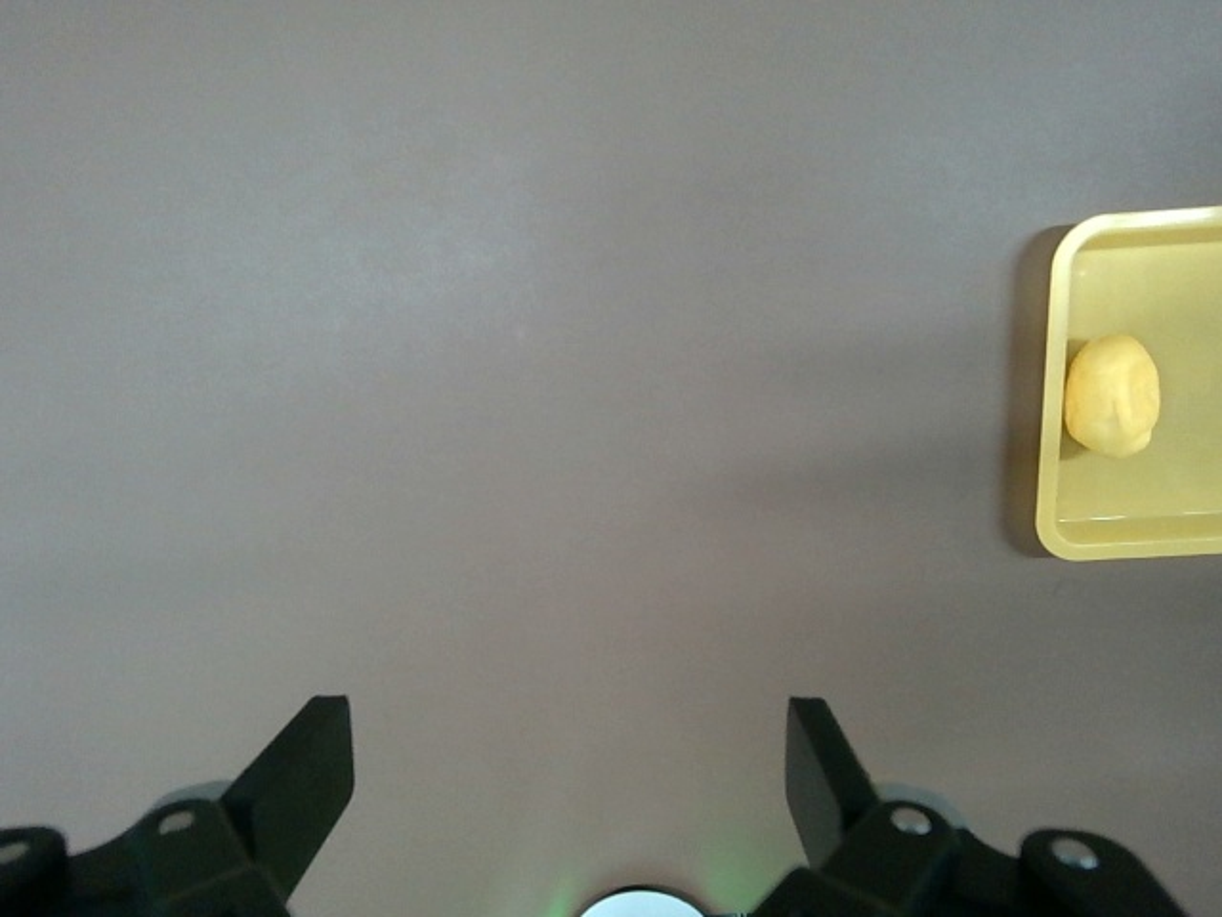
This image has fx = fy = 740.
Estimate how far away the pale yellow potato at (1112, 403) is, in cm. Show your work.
Real span ≈ 8.7 cm
Edges: (1112, 337), (1112, 455)
Span in pixels = 455 - 337 = 118 px
Distance = focal length * real span / span in pixels = 740 * 8.7 / 118 = 54.6 cm
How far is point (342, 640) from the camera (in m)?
0.644
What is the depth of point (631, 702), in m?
0.644
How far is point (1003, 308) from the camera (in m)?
0.561
